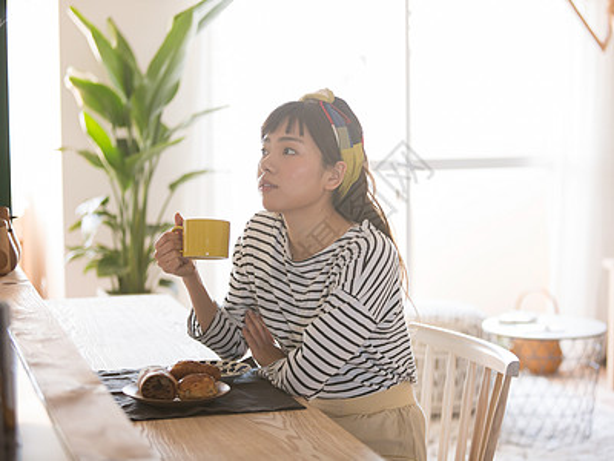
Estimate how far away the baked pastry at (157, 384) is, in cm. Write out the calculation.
Endpoints: (137, 384), (177, 384)
Actual size ~ 6.3 cm
Size in the image = 177 - 137 = 40 px
Focal length ~ 900 px
Distance from the camera = focal length * actual size / size in the image = 900 * 6.3 / 40 = 141.8 cm
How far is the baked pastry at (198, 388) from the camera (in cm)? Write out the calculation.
Endpoints: (177, 389), (218, 386)
Actual size ~ 6.5 cm
Size in the image = sqrt((218 - 177)**2 + (389 - 386)**2) = 41 px
Distance from the camera = focal length * actual size / size in the image = 900 * 6.5 / 41 = 142.7 cm
